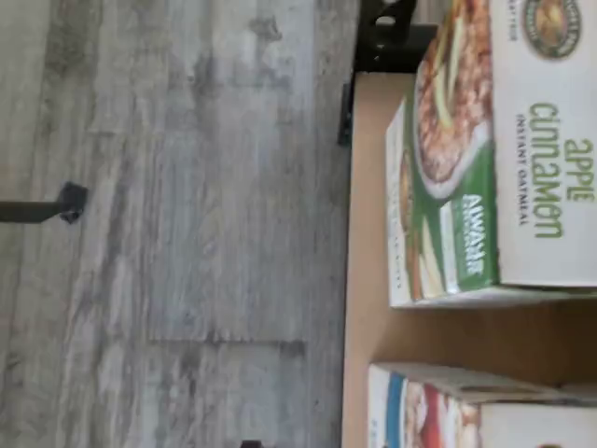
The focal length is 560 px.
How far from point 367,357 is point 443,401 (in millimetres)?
177

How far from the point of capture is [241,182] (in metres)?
0.490

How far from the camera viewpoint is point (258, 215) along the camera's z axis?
1.588 ft

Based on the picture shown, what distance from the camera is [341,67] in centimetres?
50.6

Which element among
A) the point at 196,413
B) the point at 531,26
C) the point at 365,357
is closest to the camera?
the point at 531,26

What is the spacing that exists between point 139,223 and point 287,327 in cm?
15.6

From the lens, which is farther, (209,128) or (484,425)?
(209,128)

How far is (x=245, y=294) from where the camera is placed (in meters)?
0.471

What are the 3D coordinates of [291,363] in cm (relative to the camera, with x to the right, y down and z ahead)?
(-1.2, 10.6, 46.1)

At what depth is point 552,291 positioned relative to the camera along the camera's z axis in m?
0.193

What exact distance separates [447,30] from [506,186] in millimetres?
87

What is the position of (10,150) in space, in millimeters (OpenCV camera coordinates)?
(-262, -74, 502)

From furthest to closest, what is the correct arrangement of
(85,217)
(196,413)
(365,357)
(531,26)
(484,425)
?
(85,217) → (196,413) → (365,357) → (531,26) → (484,425)

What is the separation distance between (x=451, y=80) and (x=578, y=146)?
0.059 meters

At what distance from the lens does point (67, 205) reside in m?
0.490

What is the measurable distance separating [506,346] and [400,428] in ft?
0.481

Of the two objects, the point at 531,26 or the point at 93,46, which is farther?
the point at 93,46

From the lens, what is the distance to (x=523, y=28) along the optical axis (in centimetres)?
20.5

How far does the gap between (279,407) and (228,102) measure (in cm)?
26.6

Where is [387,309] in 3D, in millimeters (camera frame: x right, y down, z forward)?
(56, 52, 390)

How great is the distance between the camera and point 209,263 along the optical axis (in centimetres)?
47.7

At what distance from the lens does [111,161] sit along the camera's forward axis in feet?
1.628

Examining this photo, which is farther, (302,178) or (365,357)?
(302,178)
